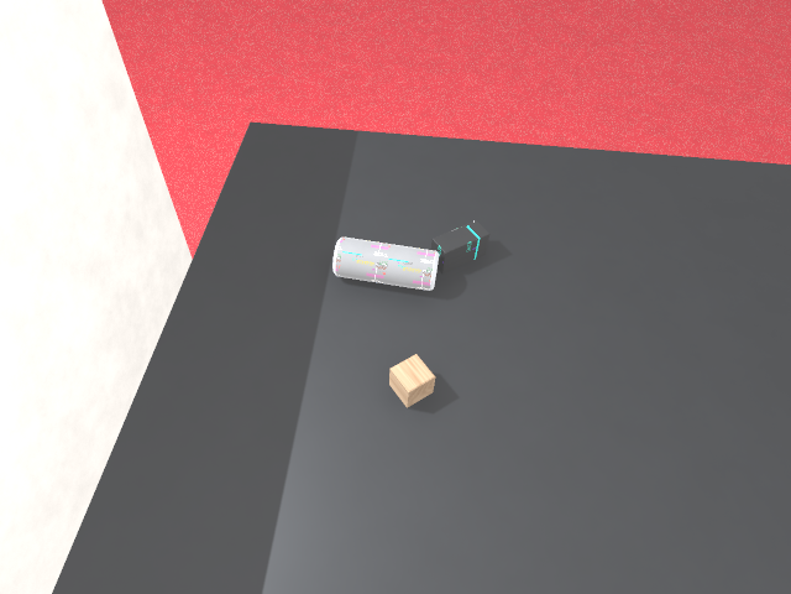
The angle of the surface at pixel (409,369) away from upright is 90°.
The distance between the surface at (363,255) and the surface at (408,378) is 0.181 m.
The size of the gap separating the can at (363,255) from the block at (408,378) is 0.112 m.
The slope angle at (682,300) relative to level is 0°.
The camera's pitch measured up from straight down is 39°.
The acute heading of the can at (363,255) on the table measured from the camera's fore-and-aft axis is 83°.
